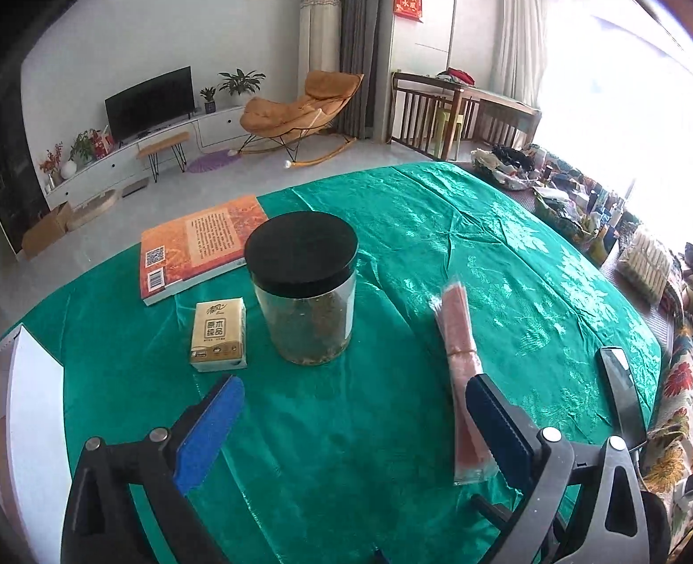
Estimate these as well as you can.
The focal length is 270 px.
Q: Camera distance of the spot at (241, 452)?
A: 19.0 cm
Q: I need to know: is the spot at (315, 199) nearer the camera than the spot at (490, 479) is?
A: no
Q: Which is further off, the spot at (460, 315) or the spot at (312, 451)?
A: the spot at (460, 315)
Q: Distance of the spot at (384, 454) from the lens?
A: 19.5 cm
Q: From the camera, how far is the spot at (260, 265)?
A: 18.0 cm
